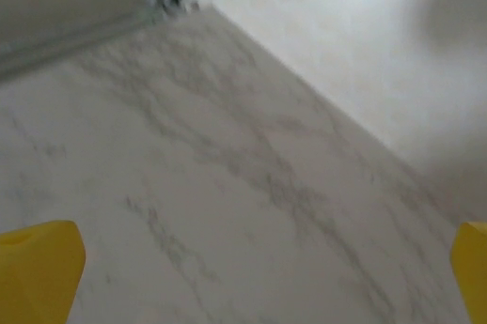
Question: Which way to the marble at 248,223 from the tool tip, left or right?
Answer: Left

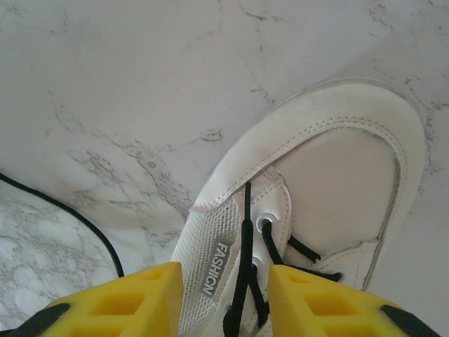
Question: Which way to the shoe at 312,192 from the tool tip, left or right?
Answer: Right

